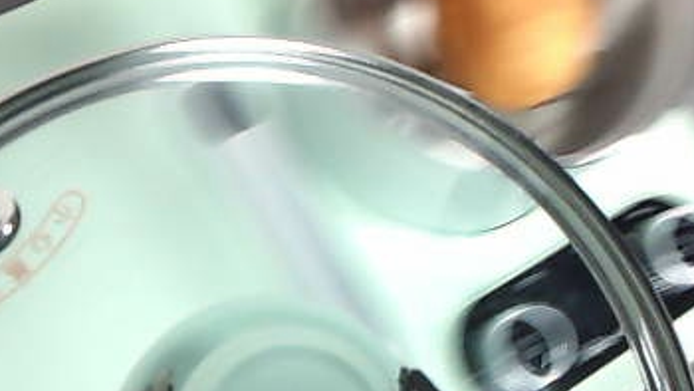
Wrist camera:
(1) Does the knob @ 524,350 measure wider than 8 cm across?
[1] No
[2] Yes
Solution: [1]
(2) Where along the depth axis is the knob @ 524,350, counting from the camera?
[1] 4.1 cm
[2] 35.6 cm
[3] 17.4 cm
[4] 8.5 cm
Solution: [2]
